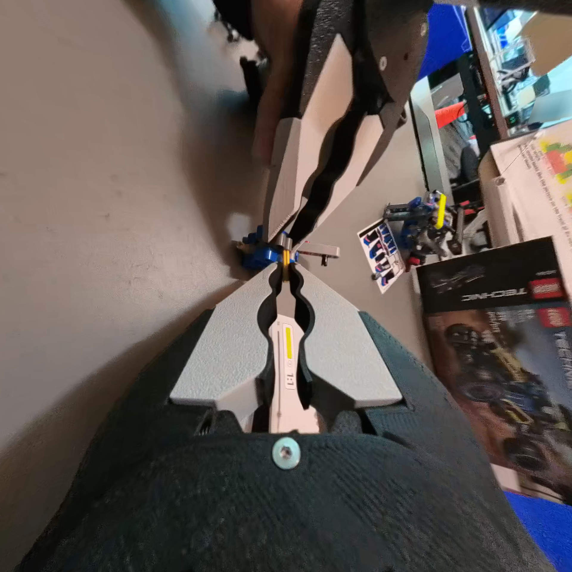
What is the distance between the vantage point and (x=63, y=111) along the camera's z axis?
12.0 centimetres

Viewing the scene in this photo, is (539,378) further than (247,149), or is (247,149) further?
(539,378)

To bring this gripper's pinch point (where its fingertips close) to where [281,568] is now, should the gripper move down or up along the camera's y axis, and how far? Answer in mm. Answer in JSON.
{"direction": "down", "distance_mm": 58}

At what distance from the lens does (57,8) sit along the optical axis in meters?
0.13

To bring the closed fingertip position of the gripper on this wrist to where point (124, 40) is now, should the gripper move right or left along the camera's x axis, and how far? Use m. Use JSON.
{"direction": "left", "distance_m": 0.098}

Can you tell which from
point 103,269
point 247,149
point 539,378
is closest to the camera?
point 103,269

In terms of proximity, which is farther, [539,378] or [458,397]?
[458,397]

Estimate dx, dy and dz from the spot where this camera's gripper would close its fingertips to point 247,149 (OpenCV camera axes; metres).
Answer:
(-0.031, -0.096, 0.041)

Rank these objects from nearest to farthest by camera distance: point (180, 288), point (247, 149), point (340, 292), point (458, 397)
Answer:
point (180, 288) → point (247, 149) → point (340, 292) → point (458, 397)

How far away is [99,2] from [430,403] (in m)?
0.26

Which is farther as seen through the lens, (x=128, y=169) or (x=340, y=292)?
(x=340, y=292)

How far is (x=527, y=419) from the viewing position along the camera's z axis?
0.877 ft

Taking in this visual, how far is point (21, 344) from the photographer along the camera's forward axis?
9.8 cm

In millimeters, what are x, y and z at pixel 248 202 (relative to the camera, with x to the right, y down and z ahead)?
(-29, -64, 185)

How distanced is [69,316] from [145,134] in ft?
0.37

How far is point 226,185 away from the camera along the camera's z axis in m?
0.17

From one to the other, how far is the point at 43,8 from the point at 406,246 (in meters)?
0.37

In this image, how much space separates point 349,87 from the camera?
0.416 feet

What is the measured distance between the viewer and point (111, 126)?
0.13 meters

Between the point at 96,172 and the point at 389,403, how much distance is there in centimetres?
16.7

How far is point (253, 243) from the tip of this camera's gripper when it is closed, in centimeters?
2.7

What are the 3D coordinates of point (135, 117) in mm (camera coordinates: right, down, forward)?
(-89, -100, 142)

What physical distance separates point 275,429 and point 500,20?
5653mm

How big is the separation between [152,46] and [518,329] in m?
0.42

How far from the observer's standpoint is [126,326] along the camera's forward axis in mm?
122

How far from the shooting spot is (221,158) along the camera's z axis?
0.578 feet

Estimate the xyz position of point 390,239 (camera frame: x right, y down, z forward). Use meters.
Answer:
(0.141, -0.063, 0.325)
